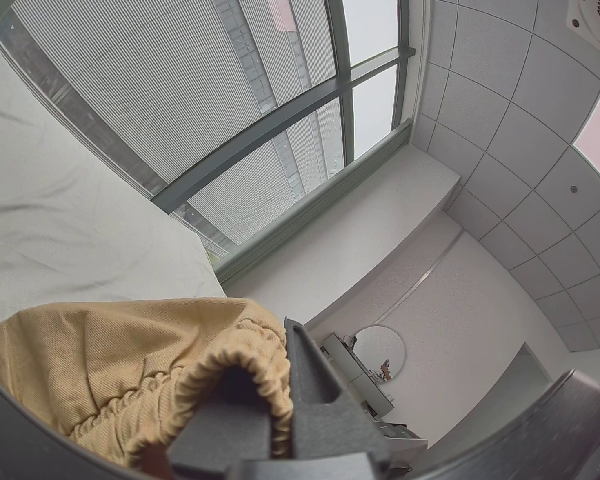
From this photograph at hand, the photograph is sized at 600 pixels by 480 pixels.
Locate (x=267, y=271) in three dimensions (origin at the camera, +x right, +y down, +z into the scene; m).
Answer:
(-0.322, 0.317, 2.115)

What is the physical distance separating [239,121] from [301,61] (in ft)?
1.969

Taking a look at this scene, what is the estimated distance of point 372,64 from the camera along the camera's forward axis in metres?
1.386

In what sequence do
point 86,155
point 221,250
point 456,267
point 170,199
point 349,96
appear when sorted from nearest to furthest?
point 86,155
point 170,199
point 349,96
point 221,250
point 456,267

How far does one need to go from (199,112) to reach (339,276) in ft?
5.744

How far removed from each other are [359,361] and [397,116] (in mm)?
2808

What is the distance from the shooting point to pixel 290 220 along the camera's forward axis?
6.449 ft

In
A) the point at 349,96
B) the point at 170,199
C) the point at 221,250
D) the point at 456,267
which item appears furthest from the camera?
the point at 456,267

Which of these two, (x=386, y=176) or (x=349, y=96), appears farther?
(x=386, y=176)

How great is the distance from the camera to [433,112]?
1.796 m

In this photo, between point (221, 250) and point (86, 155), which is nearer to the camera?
point (86, 155)

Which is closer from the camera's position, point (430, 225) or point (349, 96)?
point (349, 96)

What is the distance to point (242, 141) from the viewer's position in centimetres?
124.2

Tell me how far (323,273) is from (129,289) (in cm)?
169.7

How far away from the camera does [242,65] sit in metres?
0.931

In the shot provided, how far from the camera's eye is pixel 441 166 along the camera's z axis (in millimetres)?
2211

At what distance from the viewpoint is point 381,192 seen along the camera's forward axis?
2232mm

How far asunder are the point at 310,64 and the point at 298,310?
2.017 m

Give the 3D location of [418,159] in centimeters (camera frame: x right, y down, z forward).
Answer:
(145.9, -93.3, 229.3)

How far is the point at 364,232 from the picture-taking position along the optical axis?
211.5cm

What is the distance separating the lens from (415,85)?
1.722 meters

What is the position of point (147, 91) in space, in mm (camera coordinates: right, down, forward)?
(-754, -732, 725)

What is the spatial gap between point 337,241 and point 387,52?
6.248 feet
